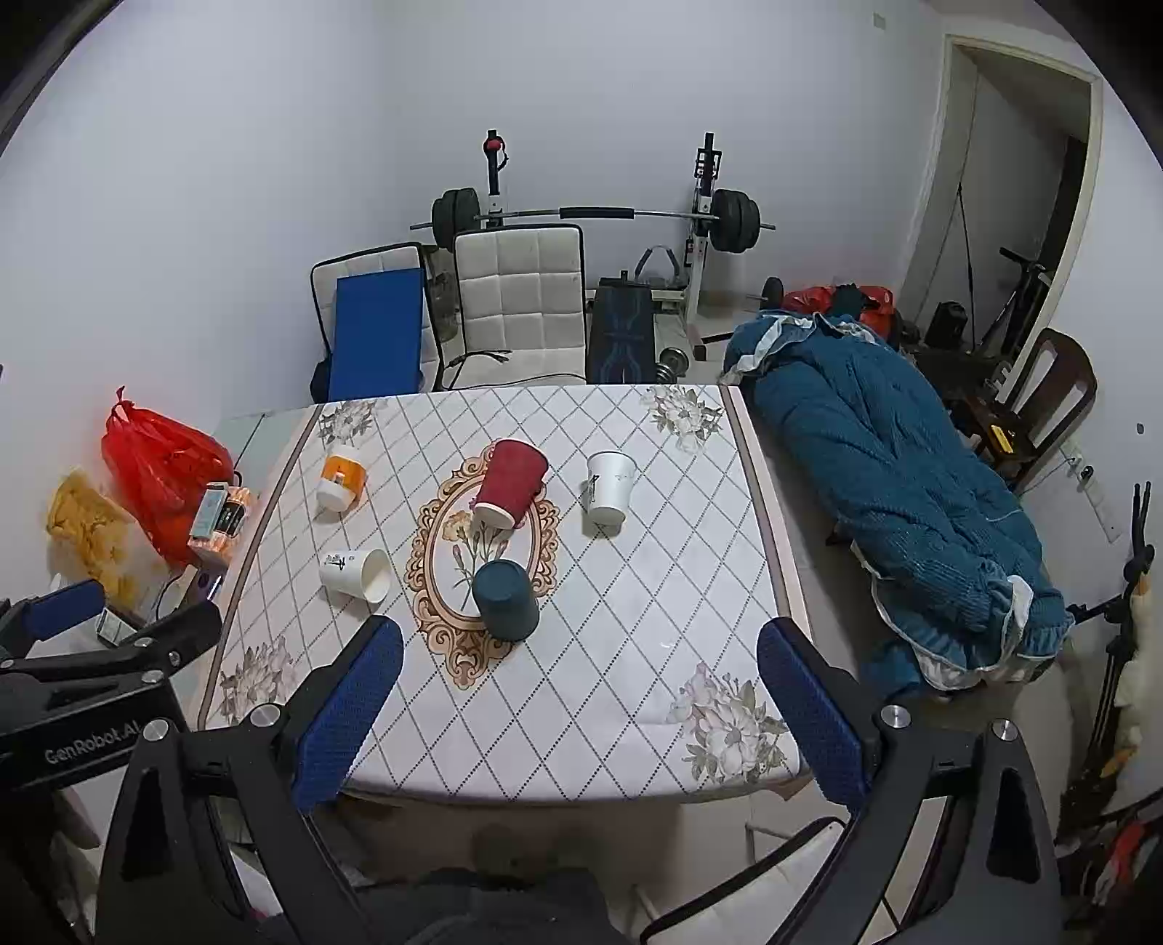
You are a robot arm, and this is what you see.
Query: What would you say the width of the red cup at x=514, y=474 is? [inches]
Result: 2.9 in
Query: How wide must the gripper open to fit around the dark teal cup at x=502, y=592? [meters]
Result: 0.062 m
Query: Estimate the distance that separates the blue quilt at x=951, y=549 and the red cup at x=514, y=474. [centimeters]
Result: 108.7 cm
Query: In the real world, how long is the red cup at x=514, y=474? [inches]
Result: 4.9 in
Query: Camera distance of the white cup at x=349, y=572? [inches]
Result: 20.3 in
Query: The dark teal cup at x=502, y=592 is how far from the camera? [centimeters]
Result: 45.9 cm
